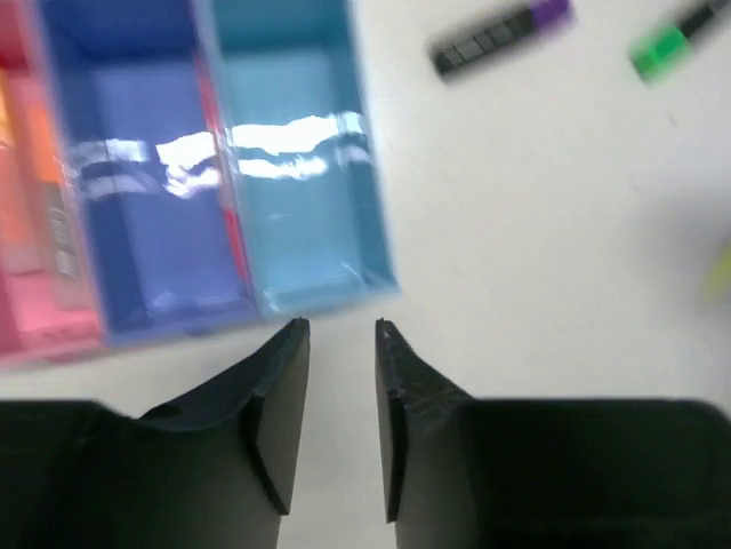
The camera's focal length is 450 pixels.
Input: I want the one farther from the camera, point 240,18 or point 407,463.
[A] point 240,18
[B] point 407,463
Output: A
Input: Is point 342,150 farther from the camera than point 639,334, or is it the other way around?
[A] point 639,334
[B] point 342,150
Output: A
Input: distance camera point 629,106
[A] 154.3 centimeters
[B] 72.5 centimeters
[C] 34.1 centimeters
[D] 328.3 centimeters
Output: C
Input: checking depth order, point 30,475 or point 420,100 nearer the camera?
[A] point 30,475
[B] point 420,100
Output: A
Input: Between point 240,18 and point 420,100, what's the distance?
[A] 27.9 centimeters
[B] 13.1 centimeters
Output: B
